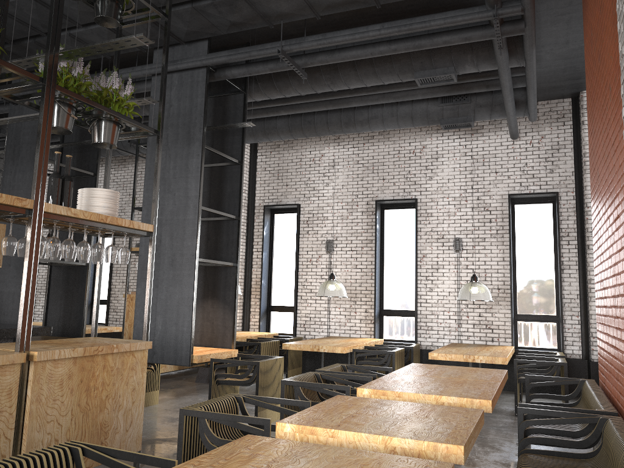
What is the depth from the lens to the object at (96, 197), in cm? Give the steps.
Opposite edges: (77, 197), (119, 196)
Real span across the line of sight ≈ 35.3 cm
Apparent span = √((119 − 77)² + (197 − 196)²) = 42 px
Focal length ≈ 540 px
Depth = focal length × real span ÷ apparent span = 540 × 35.3 ÷ 42 = 453.9 cm
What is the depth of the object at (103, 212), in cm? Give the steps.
Opposite edges: (76, 209), (118, 209)
Real span across the line of sight ≈ 34.9 cm
Apparent span = 118 − 76 = 42 px
Depth = focal length × real span ÷ apparent span = 540 × 34.9 ÷ 42 = 448.7 cm
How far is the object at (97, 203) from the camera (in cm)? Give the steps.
Opposite edges: (76, 205), (118, 203)
Real span across the line of sight ≈ 35.8 cm
Apparent span = √((118 − 76)² + (205 − 203)²) = 42 px
Depth = focal length × real span ÷ apparent span = 540 × 35.8 ÷ 42 = 460.3 cm
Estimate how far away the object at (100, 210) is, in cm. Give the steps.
Opposite edges: (76, 209), (118, 209)
Real span across the line of sight ≈ 35.3 cm
Apparent span = 118 − 76 = 42 px
Depth = focal length × real span ÷ apparent span = 540 × 35.3 ÷ 42 = 453.9 cm
